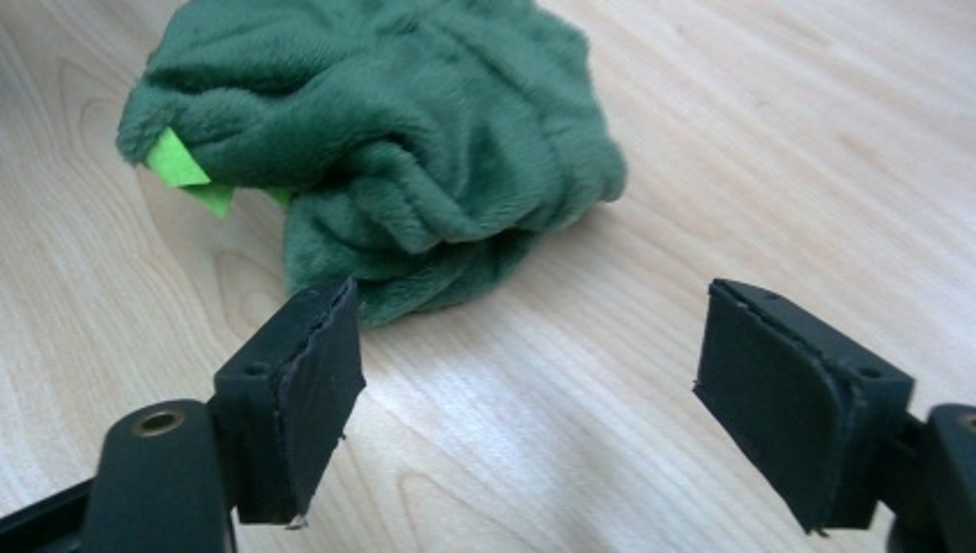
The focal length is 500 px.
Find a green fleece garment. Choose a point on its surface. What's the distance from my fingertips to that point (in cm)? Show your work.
Where the fingertips would meet: at (526, 305), depth ≈ 11.2 cm
Green fleece garment: at (403, 109), depth ≈ 12.0 cm
Ahead = object depth - fingertip depth = 12.0 - 11.2 = 0.8 cm
Right of the fingertips ≈ -2.9 cm
Down from the fingertips ≈ -4.6 cm
Total distance = √(ahead² + right² + down²) = √(0.8² + (-2.9)² + (-4.6)²) = 5.5 cm
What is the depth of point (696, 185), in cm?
19.6
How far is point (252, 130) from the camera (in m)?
0.124
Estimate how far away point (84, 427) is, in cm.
14.1
